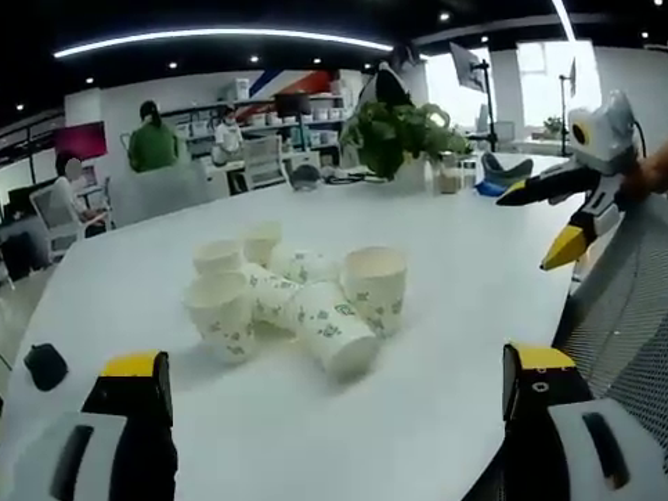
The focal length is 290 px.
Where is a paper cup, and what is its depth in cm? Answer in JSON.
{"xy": [375, 271], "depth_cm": 27.6}
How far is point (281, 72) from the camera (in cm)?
590.6
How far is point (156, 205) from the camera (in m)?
1.028
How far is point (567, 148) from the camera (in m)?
2.387
